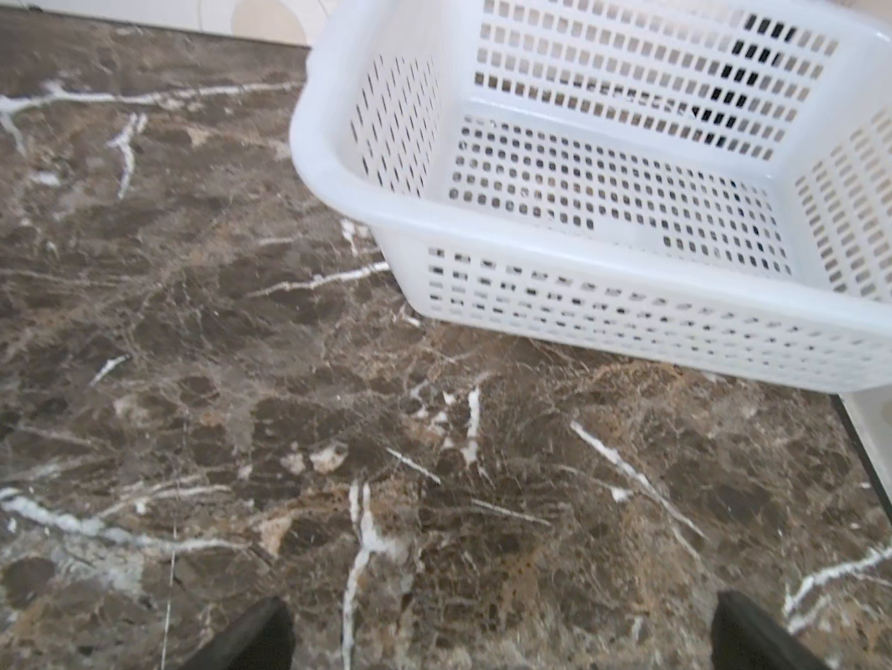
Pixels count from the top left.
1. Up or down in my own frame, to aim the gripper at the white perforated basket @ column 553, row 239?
Up.
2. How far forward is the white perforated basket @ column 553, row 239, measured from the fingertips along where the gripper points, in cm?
Approx. 9 cm.
